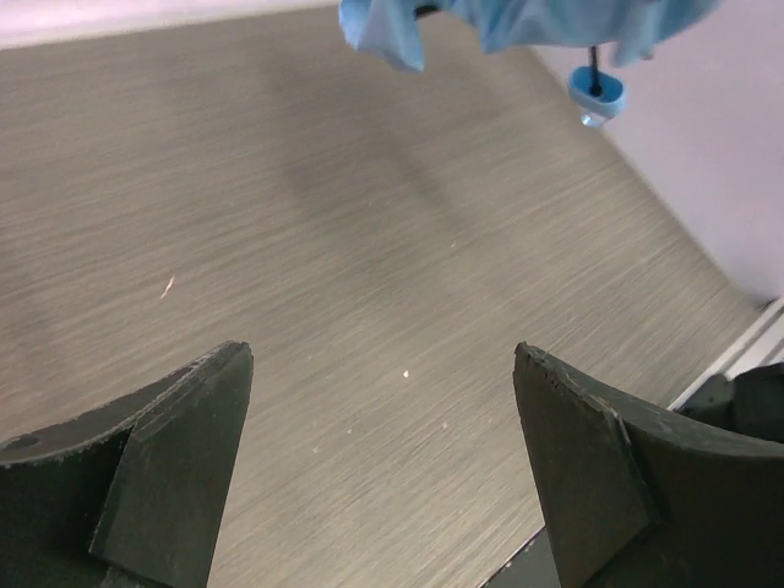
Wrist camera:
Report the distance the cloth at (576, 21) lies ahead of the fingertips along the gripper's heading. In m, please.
About 0.26 m
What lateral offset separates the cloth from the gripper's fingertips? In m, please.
Right by 0.13 m
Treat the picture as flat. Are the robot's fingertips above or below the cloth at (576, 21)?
Below
